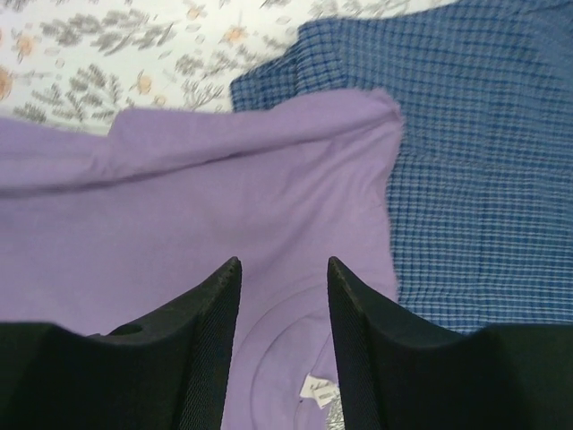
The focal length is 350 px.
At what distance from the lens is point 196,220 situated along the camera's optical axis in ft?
0.975

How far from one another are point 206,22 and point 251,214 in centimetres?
17.1

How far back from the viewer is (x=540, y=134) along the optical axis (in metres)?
0.298

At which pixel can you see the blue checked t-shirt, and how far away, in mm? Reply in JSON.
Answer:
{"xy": [484, 179], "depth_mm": 301}

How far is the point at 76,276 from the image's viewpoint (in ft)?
0.936

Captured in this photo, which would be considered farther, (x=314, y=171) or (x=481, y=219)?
(x=481, y=219)

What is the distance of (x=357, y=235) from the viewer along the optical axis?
28.4 centimetres

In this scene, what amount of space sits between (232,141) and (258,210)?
0.060m

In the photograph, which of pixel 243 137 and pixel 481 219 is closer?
pixel 243 137

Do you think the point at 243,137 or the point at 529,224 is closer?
the point at 243,137

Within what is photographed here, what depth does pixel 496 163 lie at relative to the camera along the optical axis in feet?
0.992

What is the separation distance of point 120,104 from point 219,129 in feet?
0.295

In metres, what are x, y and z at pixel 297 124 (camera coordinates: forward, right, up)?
(0.265, 0.008, 0.072)

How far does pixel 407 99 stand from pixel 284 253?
0.162m

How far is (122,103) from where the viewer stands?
293 millimetres

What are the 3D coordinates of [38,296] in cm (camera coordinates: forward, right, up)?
(28.2, -20.2, -6.3)

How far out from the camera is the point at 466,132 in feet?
0.967

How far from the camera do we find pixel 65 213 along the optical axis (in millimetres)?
286
